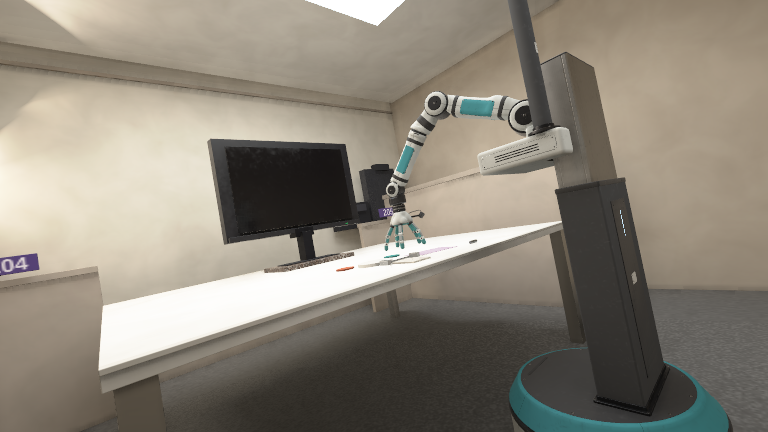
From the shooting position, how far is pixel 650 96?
2.58 meters

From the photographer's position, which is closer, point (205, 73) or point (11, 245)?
point (11, 245)

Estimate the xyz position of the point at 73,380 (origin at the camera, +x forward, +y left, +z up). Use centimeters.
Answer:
(202.4, 192.0, -101.7)

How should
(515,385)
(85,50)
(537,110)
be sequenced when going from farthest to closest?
(85,50) → (515,385) → (537,110)

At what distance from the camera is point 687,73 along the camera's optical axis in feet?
7.92

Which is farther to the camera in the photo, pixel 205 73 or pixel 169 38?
pixel 205 73

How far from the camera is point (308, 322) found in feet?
11.41

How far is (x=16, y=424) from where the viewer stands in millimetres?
1855

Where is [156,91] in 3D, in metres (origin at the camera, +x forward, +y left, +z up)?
(2.888, 2.006, 1.098)

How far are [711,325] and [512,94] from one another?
97.90 inches

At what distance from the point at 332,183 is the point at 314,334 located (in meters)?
1.58

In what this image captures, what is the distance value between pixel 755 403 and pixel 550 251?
1519 mm

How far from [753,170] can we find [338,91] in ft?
12.37

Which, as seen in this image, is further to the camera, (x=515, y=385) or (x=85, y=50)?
(x=85, y=50)

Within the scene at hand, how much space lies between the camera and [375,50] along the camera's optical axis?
326.3cm

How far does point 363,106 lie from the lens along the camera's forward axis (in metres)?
4.43

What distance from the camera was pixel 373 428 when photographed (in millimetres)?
1502

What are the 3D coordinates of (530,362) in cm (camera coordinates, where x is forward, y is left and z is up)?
(131.6, -58.9, -58.9)

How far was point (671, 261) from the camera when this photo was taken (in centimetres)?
260.2

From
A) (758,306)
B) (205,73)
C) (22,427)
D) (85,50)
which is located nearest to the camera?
(22,427)

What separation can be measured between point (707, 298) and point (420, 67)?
3.31 m

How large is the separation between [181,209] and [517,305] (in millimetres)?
3097

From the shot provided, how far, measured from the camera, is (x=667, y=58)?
2487 millimetres
